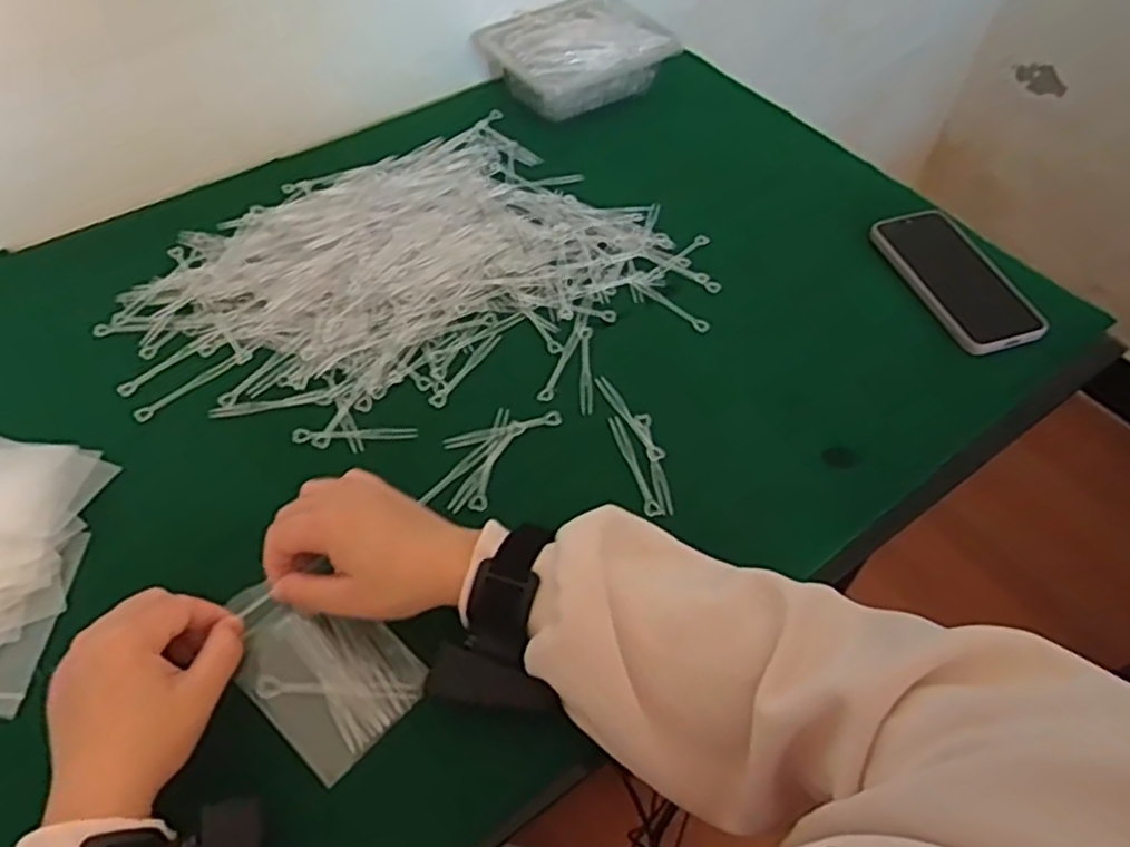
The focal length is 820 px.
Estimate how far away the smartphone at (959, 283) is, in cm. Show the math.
Opposite edges: (894, 216), (1015, 345)
Real size across the line of sight ≈ 15.1 cm
Size in pixels = √((1015 - 894)² + (345 - 216)²) = 177 px
Depth = focal length × real size / size in pixels = 820 × 15.1 / 177 = 70.0 cm
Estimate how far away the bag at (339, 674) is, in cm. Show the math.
Opposite edges: (240, 592), (382, 737)
Real size across the line of sight ≈ 11.6 cm
Size in pixels = √((382 - 240)² + (737 - 592)²) = 203 px
Depth = focal length × real size / size in pixels = 820 × 11.6 / 203 = 46.9 cm
